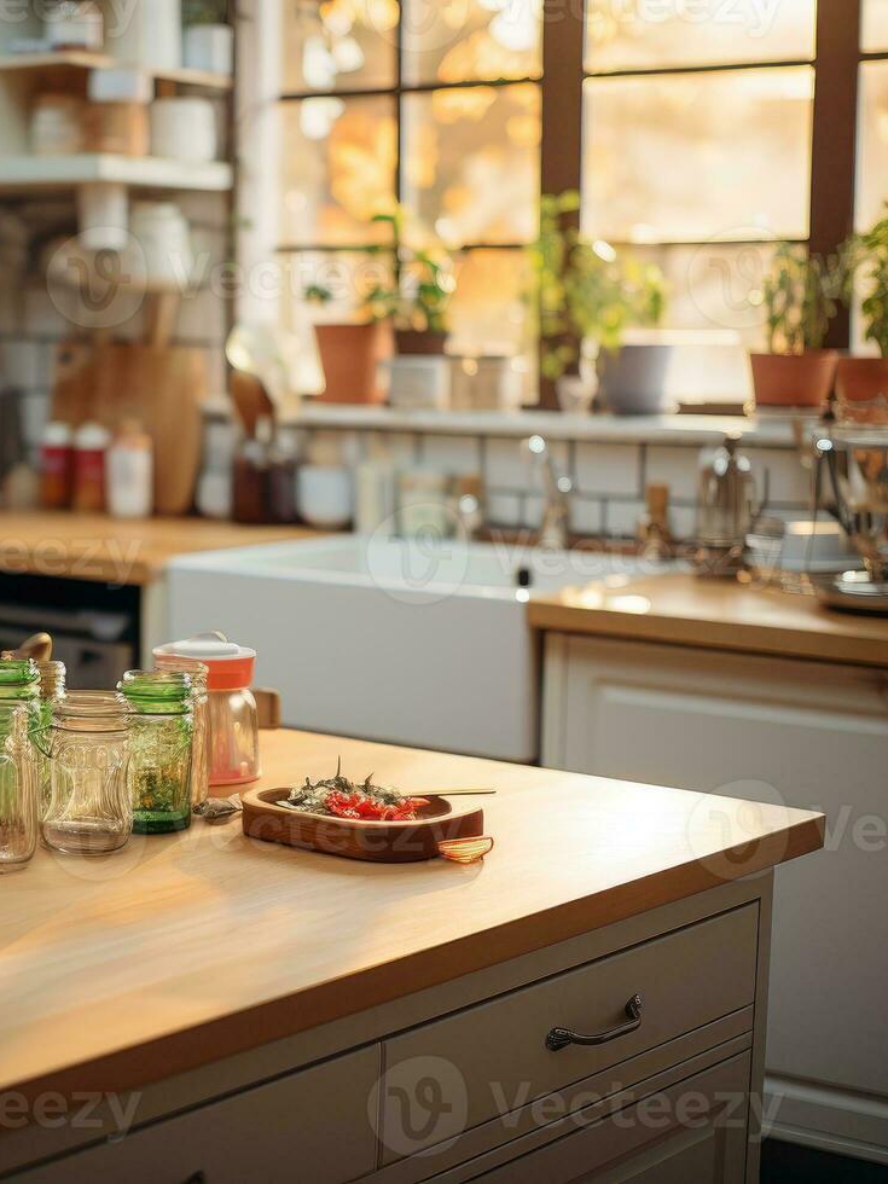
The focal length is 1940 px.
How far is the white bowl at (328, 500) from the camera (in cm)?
408.6
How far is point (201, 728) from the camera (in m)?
1.88
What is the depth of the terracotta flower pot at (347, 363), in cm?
411.7
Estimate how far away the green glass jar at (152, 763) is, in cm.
178.1
